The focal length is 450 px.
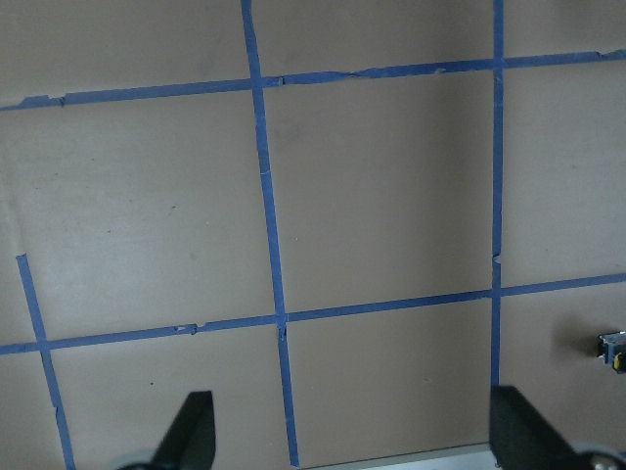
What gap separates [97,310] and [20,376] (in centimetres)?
11.1

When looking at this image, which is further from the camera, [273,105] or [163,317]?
[163,317]

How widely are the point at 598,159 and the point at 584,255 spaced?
0.106m

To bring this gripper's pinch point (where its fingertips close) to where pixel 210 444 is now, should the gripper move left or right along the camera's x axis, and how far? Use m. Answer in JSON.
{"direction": "left", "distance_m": 0.044}

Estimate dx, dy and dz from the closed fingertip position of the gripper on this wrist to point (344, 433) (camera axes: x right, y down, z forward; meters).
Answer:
(0.020, 0.173, 0.364)

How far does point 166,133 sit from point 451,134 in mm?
280

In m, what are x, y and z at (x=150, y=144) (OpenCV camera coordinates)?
(-0.161, -0.084, 0.432)

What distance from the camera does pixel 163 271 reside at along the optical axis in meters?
0.461

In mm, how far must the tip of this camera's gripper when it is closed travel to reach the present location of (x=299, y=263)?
316

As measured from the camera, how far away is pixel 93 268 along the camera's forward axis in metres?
0.454

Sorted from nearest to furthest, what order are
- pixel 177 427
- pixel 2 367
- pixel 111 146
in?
pixel 177 427
pixel 111 146
pixel 2 367

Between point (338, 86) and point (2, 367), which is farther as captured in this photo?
point (2, 367)

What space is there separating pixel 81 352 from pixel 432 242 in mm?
387

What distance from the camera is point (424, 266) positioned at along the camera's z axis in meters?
0.487

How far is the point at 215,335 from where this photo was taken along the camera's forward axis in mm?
482

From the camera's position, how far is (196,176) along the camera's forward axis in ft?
1.453

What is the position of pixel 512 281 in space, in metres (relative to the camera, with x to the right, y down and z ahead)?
(0.214, 0.055, 0.500)

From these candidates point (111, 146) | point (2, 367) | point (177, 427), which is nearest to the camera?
point (177, 427)

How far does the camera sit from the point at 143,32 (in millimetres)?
410

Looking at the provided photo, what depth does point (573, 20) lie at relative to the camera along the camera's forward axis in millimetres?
443

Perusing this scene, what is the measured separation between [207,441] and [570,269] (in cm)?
48.4

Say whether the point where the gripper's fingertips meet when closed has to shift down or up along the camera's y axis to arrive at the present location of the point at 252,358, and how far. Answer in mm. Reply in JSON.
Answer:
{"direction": "down", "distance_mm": 78}

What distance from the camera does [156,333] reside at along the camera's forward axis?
0.475 meters

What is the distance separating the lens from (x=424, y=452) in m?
0.537

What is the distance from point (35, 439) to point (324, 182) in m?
0.419

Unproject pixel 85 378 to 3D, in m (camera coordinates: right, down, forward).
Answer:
(-0.247, 0.155, 0.479)

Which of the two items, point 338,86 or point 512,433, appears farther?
point 338,86
